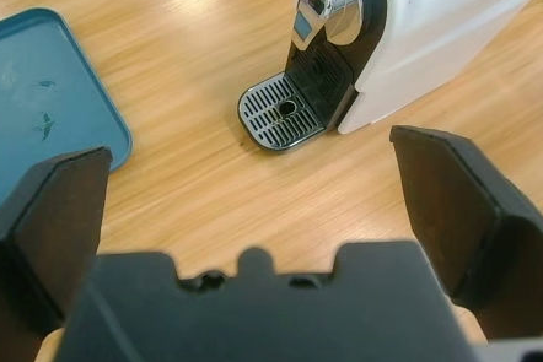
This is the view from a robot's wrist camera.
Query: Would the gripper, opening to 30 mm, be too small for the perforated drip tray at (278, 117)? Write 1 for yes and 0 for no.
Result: 1
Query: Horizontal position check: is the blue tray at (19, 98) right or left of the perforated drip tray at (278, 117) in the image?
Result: left
